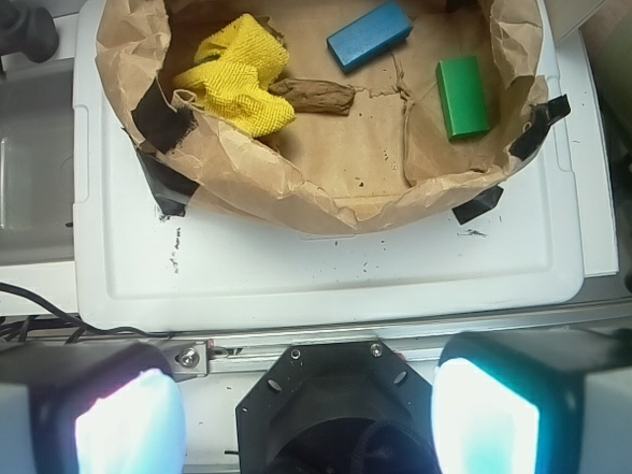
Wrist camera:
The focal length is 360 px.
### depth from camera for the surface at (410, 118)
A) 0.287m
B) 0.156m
A)

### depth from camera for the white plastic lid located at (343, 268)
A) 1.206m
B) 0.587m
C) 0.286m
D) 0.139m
C)

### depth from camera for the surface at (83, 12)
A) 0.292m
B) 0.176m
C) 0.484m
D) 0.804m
A)

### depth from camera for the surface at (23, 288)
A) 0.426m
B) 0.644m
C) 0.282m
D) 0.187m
C)

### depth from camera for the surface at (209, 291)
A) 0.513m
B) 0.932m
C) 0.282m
C)

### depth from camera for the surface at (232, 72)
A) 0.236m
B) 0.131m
A)

